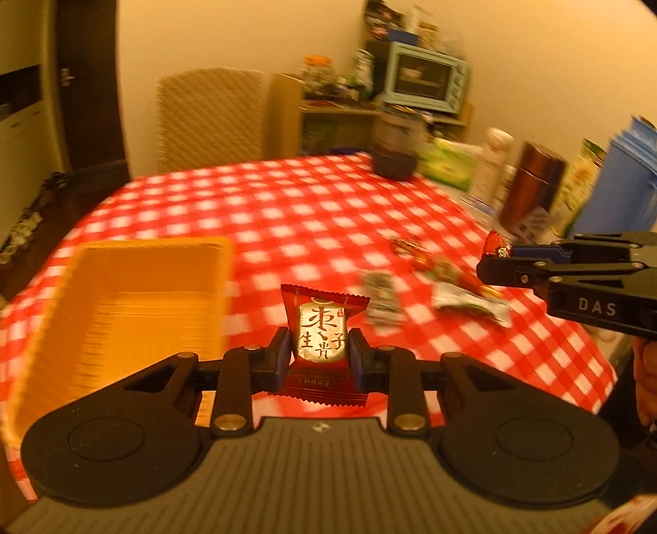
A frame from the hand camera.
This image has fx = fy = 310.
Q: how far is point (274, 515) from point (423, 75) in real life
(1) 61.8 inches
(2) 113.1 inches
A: 1
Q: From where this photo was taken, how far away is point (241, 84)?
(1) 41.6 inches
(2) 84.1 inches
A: 1
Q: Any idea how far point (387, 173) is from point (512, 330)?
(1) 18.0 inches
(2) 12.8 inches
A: 1
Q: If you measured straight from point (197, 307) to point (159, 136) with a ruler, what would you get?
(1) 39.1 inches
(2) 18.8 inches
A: 1
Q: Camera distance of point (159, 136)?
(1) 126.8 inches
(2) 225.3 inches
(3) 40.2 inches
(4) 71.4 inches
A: 3
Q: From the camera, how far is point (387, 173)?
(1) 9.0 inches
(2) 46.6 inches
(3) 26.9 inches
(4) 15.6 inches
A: 3
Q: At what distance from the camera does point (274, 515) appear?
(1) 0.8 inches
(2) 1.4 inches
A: 2
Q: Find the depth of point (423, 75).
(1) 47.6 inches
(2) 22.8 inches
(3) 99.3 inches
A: 1
